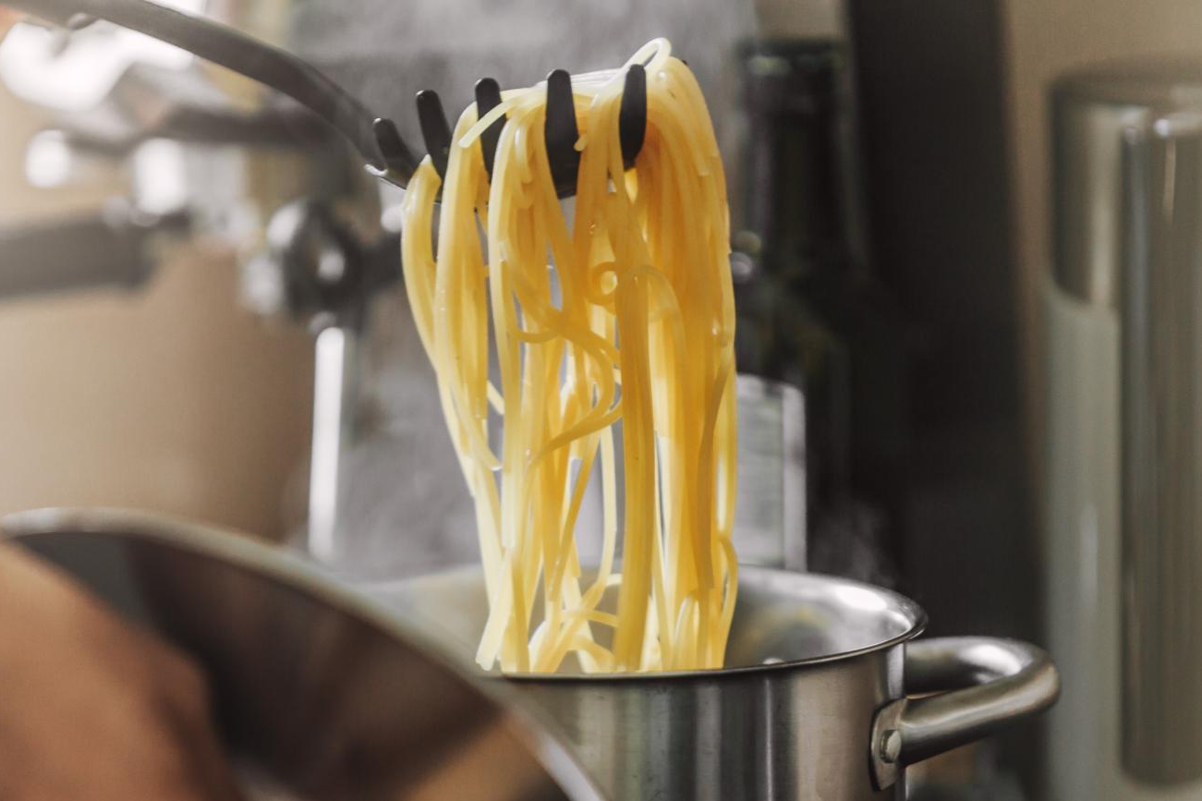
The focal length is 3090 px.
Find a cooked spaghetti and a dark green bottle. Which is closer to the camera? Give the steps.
Cooked spaghetti: pixel (589, 376), depth ≈ 104.8 cm
Dark green bottle: pixel (819, 300), depth ≈ 134.9 cm
Depths: 104.8 < 134.9
Closer to the camera: cooked spaghetti
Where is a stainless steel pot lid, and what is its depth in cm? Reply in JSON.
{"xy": [375, 756], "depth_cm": 81.2}
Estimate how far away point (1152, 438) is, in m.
1.255
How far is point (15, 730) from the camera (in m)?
0.783
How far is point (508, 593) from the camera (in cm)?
103.3
